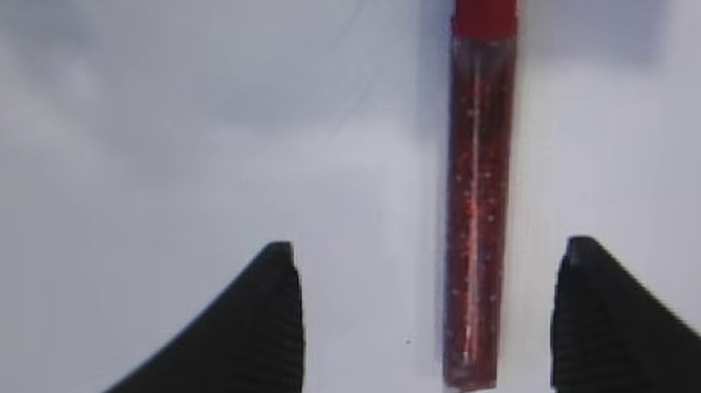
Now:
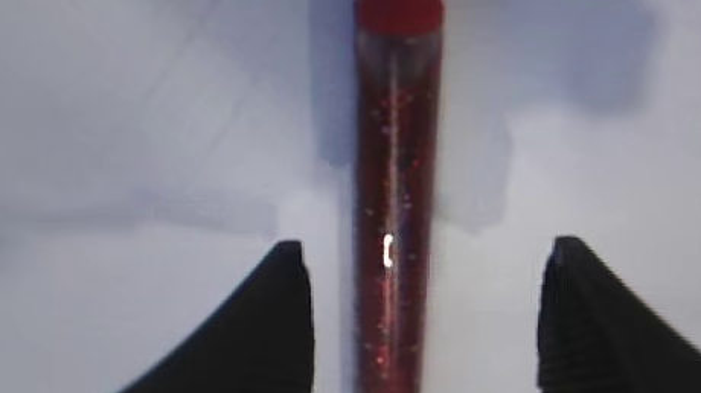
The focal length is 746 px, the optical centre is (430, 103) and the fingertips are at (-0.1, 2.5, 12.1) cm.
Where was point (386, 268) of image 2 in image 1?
[470, 227]
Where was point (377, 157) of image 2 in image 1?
[464, 134]
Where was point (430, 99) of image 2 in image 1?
[505, 91]
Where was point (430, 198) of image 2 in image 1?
[506, 170]
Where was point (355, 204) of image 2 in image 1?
[448, 173]
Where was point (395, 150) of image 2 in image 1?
[477, 128]
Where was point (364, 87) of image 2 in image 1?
[456, 80]
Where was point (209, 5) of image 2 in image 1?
[346, 20]
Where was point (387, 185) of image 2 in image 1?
[471, 155]
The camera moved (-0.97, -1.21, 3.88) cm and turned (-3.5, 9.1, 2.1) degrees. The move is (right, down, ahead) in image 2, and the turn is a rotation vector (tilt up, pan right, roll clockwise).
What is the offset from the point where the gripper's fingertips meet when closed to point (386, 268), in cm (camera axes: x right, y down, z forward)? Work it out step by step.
In image 1: (470, 227)
Lens distortion: small
Corrected for the turn = (470, 227) rotated by (3.5, -9.1, -2.1) degrees = (355, 182)
Parallax in y = 182 − 268 = -86 px
Pixels from centre = 182 − 103 = 79 px
Depth = (focal length × move down − pixels from centre × move ahead) ÷ parallax = (746 × (-1.21) − 79 × 3.88) ÷ (-86) = (-902.66 − 306.52) ÷ (-86) = -1209.18 ÷ (-86) = 14.1 cm
Right of the camera = (x − centre x) × depth ÷ focal length = (386 − 430) × 14.1 ÷ 746 = -0.8 cm
Down from the camera = (y − centre y) × depth ÷ focal length = (268 − 103) × 14.1 ÷ 746 = 3.1 cm
From the fingertips = (right, down, depth) − fingertips = (-0.8, 3.1, 14.1) − (-0.1, 2.5, 12.1) = (-0.7, 0.6, 2.0) cm
Between the fingers? no
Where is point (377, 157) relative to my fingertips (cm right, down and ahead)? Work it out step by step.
In image 1: (464, 134)
Lens distortion: small
Corrected for the turn = (464, 134) rotated by (3.5, -9.1, -2.1) degrees = (345, 89)
Parallax in y = 89 − 157 = -68 px
Pixels from centre = 89 − 103 = -14 px
Depth = (focal length × move down − pixels from centre × move ahead) ÷ parallax = (746 × (-1.21) − (-14) × 3.88) ÷ (-68) = (-902.66 − (-54.32)) ÷ (-68) = -848.34 ÷ (-68) = 12.5 cm
Right of the camera = (x − centre x) × depth ÷ focal length = (377 − 430) × 12.5 ÷ 746 = -0.9 cm
Down from the camera = (y − centre y) × depth ÷ focal length = (157 − 103) × 12.5 ÷ 746 = 0.9 cm
From the fingertips = (right, down, depth) − fingertips = (-0.9, 0.9, 12.5) − (-0.1, 2.5, 12.1) = (-0.8, -1.6, 0.4) cm
Between the fingers? maybe
